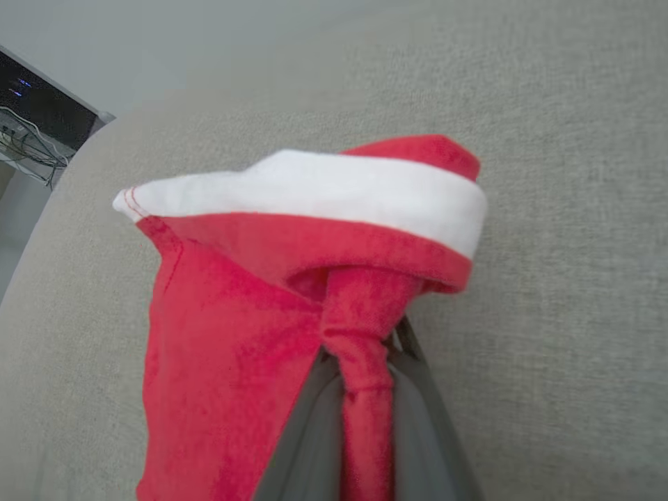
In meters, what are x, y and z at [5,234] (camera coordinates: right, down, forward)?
(-1.478, -0.069, 1.635)

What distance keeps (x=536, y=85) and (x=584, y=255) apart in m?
0.096

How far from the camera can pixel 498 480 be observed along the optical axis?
10.8 cm

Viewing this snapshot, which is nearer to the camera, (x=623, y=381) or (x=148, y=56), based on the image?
(x=623, y=381)

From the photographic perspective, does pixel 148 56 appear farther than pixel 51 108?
No

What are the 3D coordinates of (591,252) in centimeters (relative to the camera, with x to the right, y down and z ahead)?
(9.8, 0.0, 12.2)

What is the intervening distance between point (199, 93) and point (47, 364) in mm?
300

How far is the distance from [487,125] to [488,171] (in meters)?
0.029

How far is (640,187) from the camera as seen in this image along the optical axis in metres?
0.123

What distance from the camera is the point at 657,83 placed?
0.449 feet

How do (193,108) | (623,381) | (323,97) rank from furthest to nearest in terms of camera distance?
1. (193,108)
2. (323,97)
3. (623,381)

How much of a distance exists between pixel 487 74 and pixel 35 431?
0.429m

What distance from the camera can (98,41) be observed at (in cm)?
72.7

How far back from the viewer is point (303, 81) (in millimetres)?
281

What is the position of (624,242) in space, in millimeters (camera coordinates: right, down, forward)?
(108, -3, 118)

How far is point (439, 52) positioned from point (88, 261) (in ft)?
1.155

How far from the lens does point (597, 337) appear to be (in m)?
0.110

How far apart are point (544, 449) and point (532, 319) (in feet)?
0.151

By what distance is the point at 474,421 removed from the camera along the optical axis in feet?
0.394

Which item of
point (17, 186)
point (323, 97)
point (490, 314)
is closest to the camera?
point (490, 314)

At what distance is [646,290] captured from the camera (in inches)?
4.26

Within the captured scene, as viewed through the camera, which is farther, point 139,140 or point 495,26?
point 139,140

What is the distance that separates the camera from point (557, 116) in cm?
15.4
